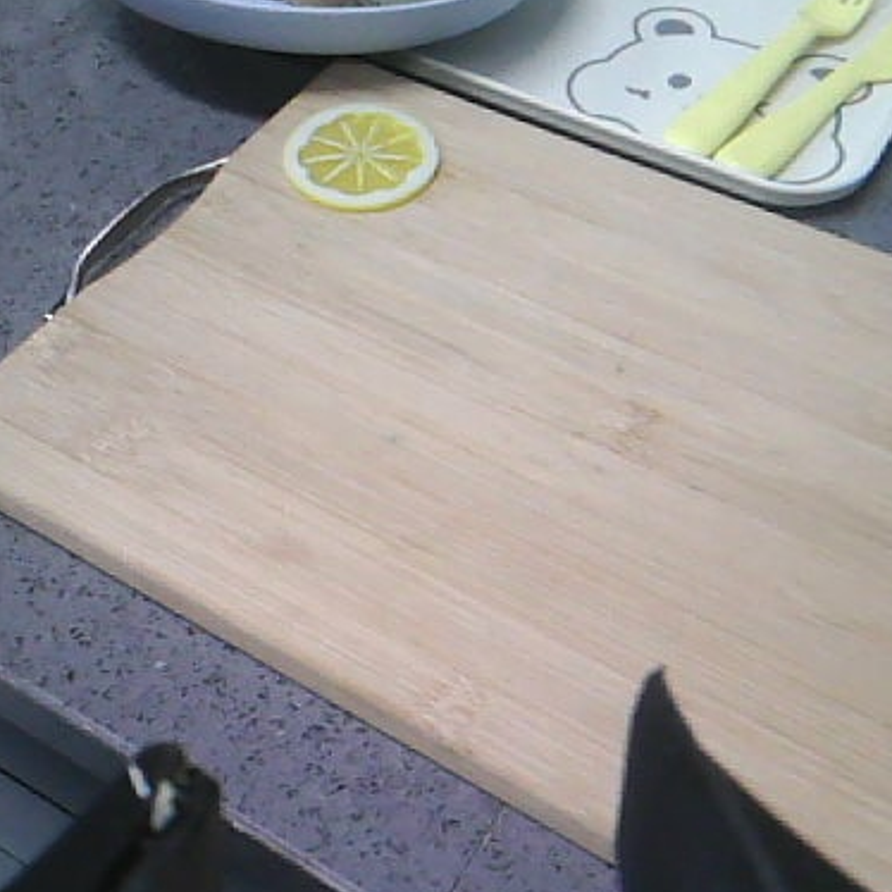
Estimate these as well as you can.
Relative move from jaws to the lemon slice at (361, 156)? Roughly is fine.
Left 2 cm, then up 4 cm, then forward 35 cm

